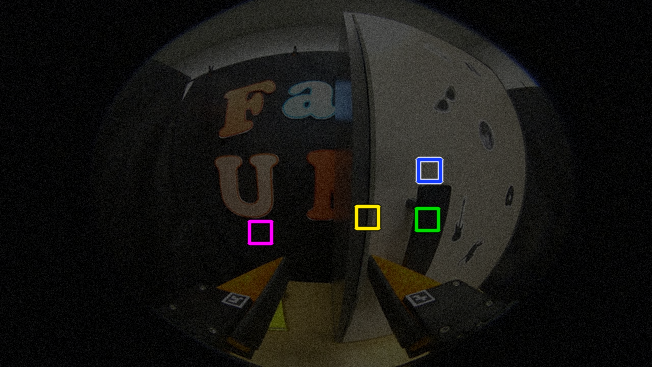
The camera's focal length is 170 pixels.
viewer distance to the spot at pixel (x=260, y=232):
63 centimetres
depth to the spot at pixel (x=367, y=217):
14 centimetres
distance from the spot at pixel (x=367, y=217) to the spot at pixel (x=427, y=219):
5 centimetres
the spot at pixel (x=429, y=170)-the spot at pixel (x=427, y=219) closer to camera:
the spot at pixel (x=427, y=219)
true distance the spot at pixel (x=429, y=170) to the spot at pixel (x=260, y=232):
66 centimetres
